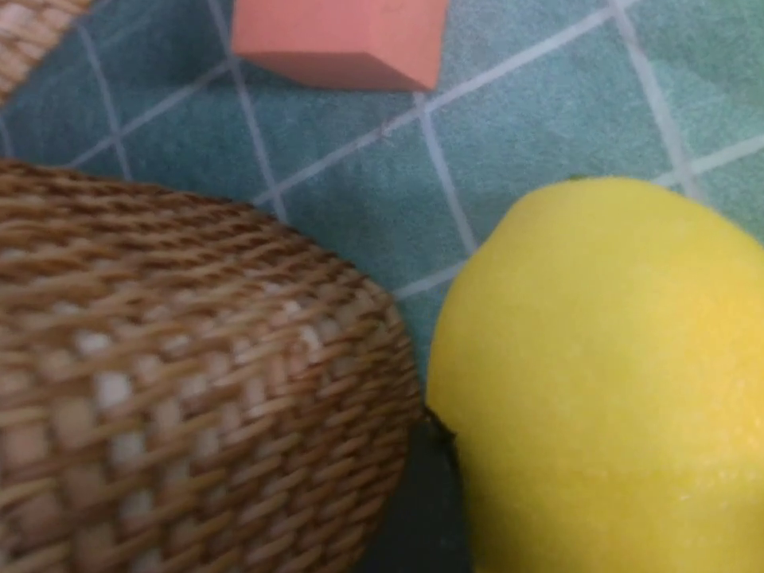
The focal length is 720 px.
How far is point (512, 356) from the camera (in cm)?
10.6
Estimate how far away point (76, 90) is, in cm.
23.9
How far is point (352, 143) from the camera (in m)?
0.191
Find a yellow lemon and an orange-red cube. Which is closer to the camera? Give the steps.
Yellow lemon: at (637, 374), depth ≈ 9.5 cm
Orange-red cube: at (343, 37), depth ≈ 15.6 cm
Depths: 9.5 < 15.6
Answer: yellow lemon
